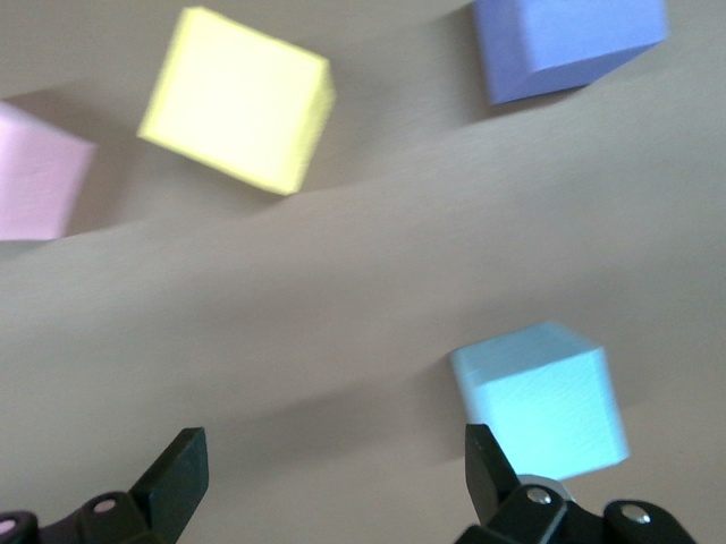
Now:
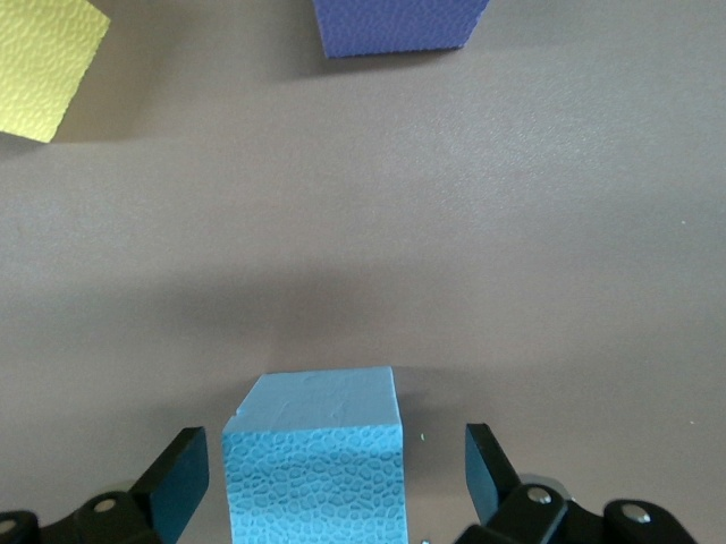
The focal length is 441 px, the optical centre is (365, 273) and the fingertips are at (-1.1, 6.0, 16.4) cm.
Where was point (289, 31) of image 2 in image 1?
[463, 92]
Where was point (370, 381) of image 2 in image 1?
[540, 333]
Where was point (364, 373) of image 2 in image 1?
[532, 330]
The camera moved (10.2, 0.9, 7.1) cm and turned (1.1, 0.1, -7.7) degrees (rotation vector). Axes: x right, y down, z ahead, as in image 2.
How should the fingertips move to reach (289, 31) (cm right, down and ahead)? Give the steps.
In image 1: (463, 92)
Lens distortion: small
Without the rotation = (463, 92) rotated by (-1.1, -0.1, 7.7) degrees = (484, 116)
Parallax in x = 484 - 289 = 195 px
Pixels from centre = 484 - 365 = 119 px
Depth = (focal length * move right - pixels from centre * move ahead) / parallax = (441 * 10.2 - 119 * 7.1) / 195 = (4498.2 - 844.9) / 195 = 3653.3 / 195 = 18.7 cm
Right of the camera ~ -3.3 cm
Down from the camera ~ -10.4 cm
From the fingertips = (right, down, depth) - fingertips = (-3.3, -10.4, 18.7) - (-1.1, 6.0, 16.4) = (-2.2, -16.4, 2.3) cm
Is that point where the fingertips would close? no
